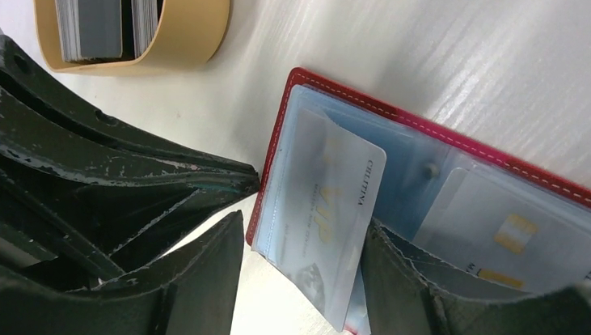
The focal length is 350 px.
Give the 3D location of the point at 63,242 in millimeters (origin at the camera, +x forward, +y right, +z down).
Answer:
(128, -85, 27)

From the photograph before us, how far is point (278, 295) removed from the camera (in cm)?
19.5

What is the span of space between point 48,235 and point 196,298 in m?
0.071

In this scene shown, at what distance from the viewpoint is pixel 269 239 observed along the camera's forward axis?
177mm

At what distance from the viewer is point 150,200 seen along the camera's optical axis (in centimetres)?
15.6

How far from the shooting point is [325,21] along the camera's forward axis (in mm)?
158

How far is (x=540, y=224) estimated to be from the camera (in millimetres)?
104

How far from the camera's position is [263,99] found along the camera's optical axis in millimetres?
188

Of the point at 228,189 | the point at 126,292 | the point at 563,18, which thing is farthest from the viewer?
the point at 228,189

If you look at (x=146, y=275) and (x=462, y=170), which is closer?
(x=146, y=275)

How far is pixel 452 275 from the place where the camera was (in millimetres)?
79

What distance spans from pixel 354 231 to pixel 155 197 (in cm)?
8.9

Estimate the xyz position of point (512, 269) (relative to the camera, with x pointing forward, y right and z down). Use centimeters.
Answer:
(11.0, 7.0, 3.3)

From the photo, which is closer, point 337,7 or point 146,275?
point 146,275

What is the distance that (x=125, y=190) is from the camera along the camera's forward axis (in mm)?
145

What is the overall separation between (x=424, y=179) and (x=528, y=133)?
3.6 centimetres

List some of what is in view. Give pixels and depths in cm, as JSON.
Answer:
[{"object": "pale grey-white VIP card", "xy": [326, 218], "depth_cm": 14.7}, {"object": "oval tan wooden tray", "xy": [197, 24], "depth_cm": 18.1}]

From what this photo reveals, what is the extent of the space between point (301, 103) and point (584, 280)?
0.119 metres
